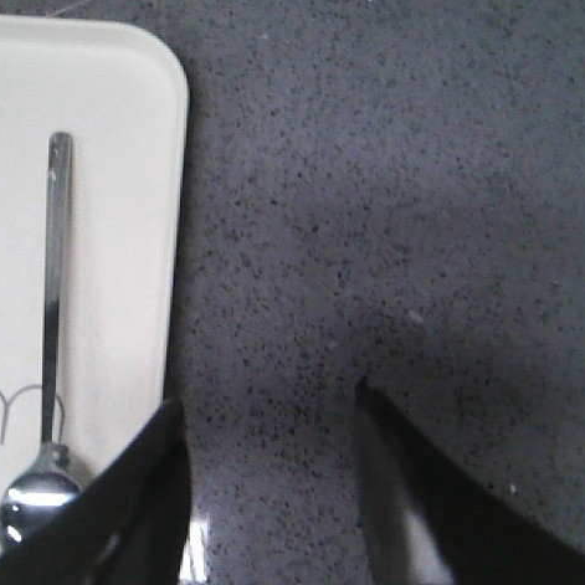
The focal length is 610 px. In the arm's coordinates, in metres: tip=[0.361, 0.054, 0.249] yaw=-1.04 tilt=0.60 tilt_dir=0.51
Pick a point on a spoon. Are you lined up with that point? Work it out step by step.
Spoon: at (45, 486)
Where the gripper would land if it went straight down: (269, 432)
Gap right in the picture ≈ -0.086 m
Gap up in the picture ≈ -0.018 m
Picture right, in the arm's axes = (cos(yaw), sin(yaw)) = (cos(-1.04), sin(-1.04)) = (0.506, -0.862)
Picture up, in the arm's axes = (-sin(yaw), cos(yaw)) = (0.862, 0.506)
Move = gap right * picture right + gap up * picture up = -0.086 * (0.506, -0.862) + (-0.018) * (0.862, 0.506) = (-0.059, 0.065) m
Goal = tip + move = (0.361, 0.054) + (-0.059, 0.065) = (0.302, 0.119) m
Distance to move = sqrt((-0.059)^2 + 0.065^2) = 0.088 m
Lined up (within 0.02 m)? 0.088 >= 0.02, so no
